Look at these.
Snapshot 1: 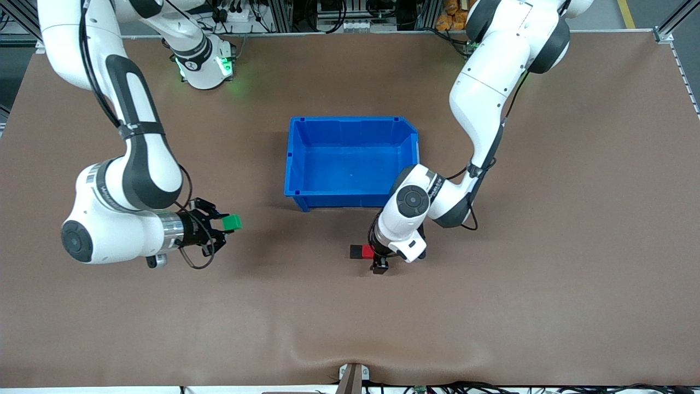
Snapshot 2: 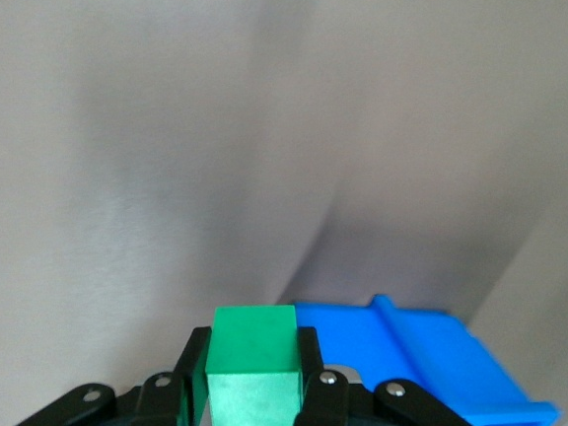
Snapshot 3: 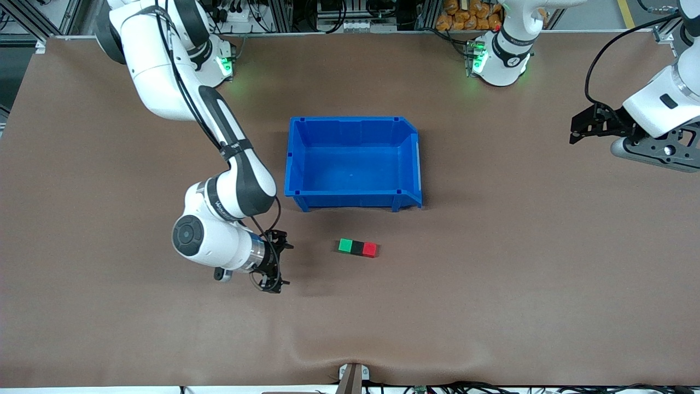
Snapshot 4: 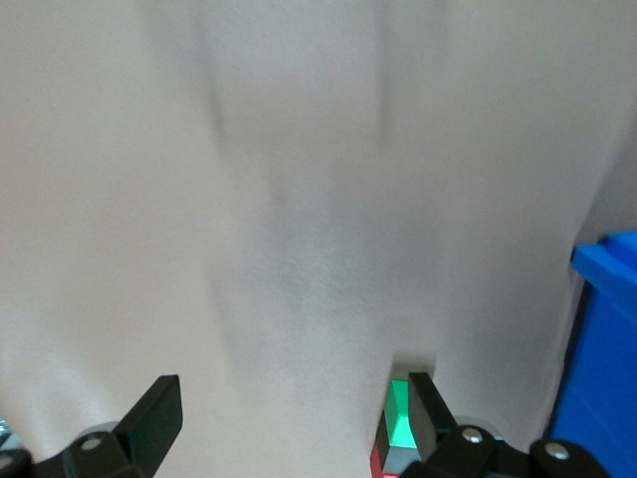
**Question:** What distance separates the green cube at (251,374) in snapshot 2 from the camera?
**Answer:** 14 centimetres

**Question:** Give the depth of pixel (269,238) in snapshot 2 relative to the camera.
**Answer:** 37 centimetres

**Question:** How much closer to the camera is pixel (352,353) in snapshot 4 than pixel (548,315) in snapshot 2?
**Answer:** 26 centimetres

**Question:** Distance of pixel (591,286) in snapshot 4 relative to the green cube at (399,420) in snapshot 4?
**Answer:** 17 centimetres

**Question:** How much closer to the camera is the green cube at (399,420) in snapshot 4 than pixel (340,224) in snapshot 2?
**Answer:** 9 centimetres

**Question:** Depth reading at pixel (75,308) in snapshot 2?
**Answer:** 35 centimetres

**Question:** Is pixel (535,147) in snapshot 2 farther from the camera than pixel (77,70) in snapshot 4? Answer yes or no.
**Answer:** Yes

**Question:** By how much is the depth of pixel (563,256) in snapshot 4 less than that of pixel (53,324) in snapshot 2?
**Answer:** 9 centimetres

